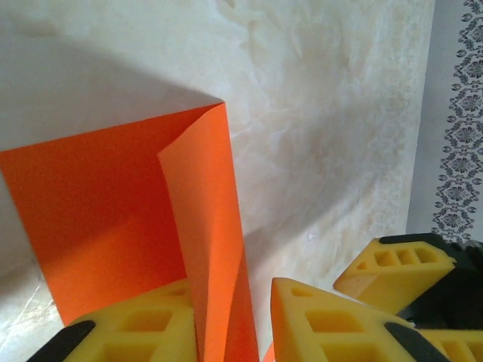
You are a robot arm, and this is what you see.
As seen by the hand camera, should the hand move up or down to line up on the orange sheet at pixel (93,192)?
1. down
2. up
2

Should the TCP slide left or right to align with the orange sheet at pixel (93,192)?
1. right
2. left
2

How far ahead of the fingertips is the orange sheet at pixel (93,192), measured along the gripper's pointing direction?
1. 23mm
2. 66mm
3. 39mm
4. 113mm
1

